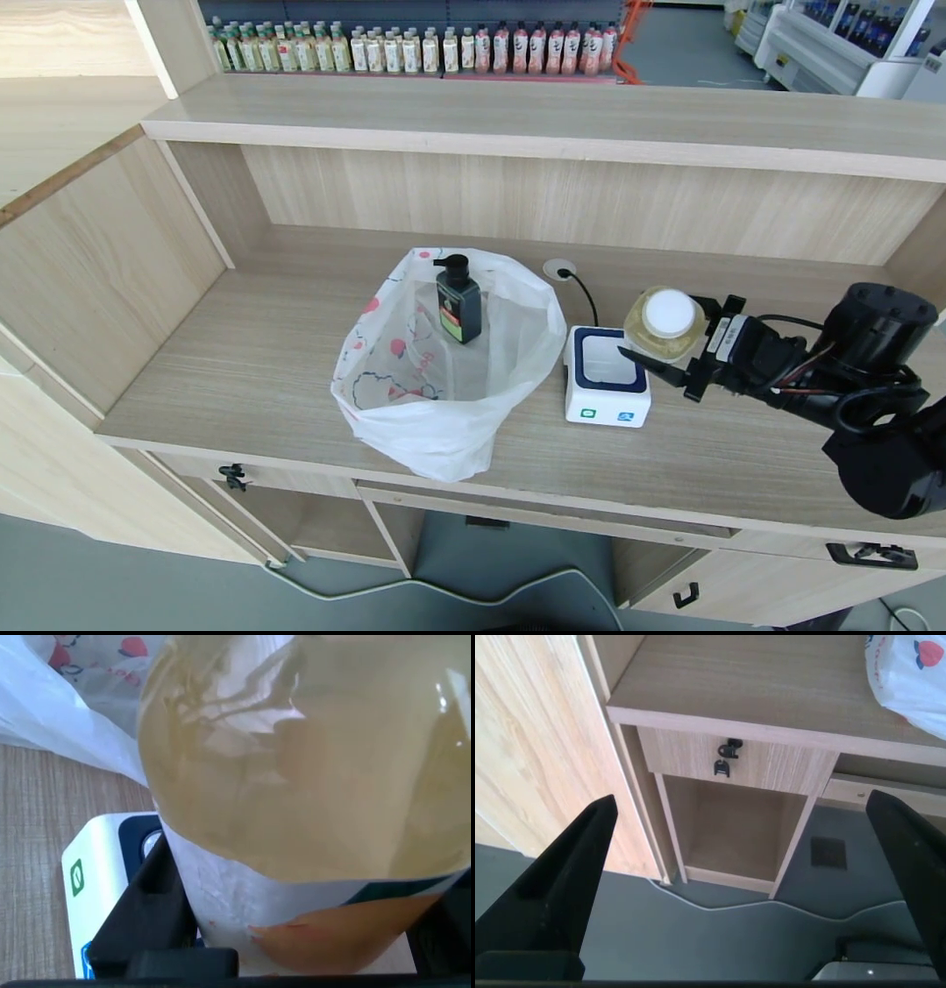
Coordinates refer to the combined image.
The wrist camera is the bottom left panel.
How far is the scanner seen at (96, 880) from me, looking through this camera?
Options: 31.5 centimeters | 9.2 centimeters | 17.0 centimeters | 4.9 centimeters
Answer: 17.0 centimeters
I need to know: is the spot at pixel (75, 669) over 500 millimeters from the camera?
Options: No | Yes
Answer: No
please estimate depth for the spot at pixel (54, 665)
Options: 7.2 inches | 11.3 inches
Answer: 11.3 inches
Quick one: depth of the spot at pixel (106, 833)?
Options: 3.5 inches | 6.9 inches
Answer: 6.9 inches
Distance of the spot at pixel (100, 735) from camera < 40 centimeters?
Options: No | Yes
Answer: Yes
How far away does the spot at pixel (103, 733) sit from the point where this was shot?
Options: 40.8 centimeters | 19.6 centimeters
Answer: 19.6 centimeters
